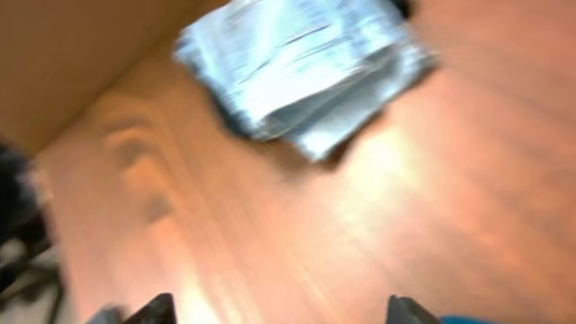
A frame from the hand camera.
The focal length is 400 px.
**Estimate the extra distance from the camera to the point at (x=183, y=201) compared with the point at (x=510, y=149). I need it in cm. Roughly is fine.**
14 centimetres

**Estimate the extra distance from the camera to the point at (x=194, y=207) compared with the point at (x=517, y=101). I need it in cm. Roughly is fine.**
11 centimetres

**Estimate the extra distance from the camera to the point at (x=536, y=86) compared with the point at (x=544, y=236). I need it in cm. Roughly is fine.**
7 centimetres

